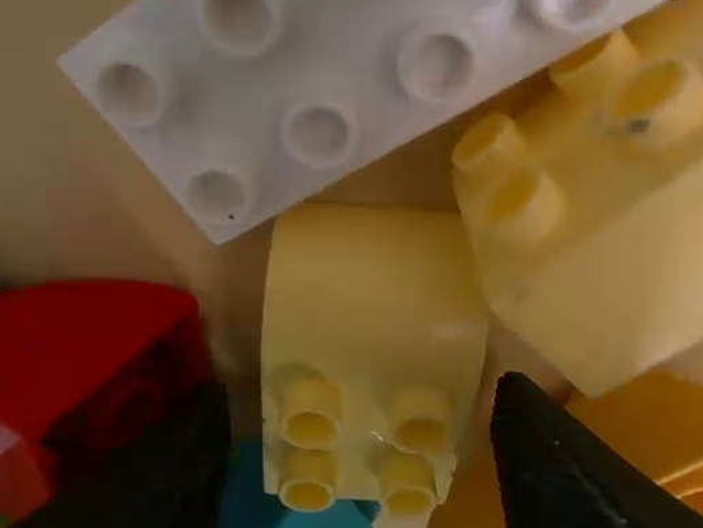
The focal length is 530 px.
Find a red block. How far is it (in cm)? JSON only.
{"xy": [65, 371], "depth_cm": 7.6}
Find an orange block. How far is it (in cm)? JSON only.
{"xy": [665, 432], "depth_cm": 8.7}
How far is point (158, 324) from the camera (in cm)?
8.6
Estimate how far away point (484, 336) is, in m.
0.08
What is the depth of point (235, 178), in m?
0.07
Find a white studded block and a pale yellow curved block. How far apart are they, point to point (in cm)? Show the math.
White studded block: at (322, 49), depth ≈ 6.6 cm
Pale yellow curved block: at (372, 305), depth ≈ 7.5 cm
Offset across the image ≈ 3.4 cm
Depth offset = 7.5 - 6.6 = 0.9 cm
Straight-line distance = √(offset across the image² + depth offset²) = √(3.4² + 0.9²) = 3.5 cm
